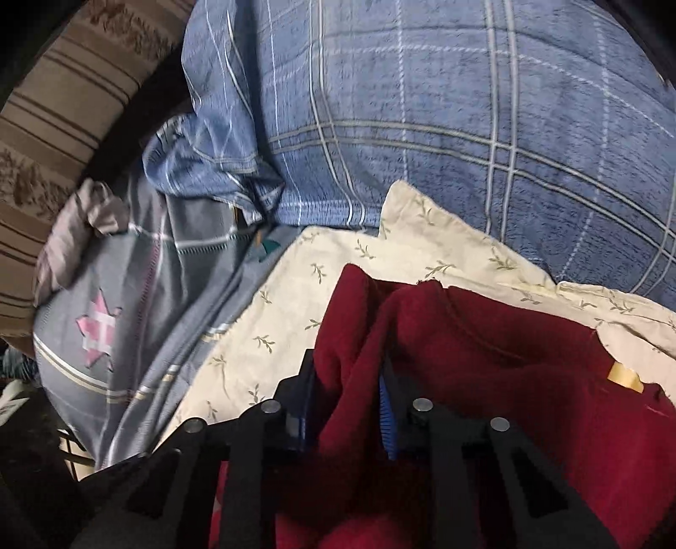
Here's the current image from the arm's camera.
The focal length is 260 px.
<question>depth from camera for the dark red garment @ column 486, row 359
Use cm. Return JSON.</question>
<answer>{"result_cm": 11.7}</answer>
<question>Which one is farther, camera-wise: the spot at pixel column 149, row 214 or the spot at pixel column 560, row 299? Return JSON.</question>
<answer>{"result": "spot at pixel column 149, row 214"}</answer>
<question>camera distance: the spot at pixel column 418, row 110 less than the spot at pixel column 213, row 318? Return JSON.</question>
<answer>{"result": true}</answer>
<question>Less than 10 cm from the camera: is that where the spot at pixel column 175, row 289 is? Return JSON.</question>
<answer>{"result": false}</answer>
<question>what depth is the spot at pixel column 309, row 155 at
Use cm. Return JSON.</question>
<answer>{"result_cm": 22.9}</answer>
